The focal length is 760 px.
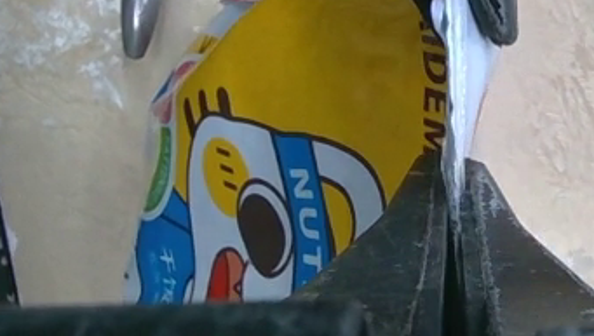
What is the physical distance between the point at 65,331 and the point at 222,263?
18.1 centimetres

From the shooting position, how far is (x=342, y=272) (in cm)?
9.2

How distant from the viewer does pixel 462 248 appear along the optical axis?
0.098 m

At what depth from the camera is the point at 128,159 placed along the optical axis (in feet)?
1.353

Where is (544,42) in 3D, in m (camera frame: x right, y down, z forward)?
(0.154, -0.077, 0.450)

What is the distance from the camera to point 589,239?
1.445 ft

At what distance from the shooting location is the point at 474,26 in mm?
127

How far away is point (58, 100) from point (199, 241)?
0.215 metres

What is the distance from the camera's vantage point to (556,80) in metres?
0.448

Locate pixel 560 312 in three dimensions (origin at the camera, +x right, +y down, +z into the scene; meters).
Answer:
(0.026, 0.015, 0.075)

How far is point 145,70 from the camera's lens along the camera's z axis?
0.418 m

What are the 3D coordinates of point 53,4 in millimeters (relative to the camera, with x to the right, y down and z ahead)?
(-123, -85, 416)

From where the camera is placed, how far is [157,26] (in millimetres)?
421

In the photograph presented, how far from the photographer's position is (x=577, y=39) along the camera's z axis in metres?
0.454

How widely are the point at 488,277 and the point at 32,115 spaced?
1.174 ft

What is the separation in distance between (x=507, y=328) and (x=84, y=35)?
378mm
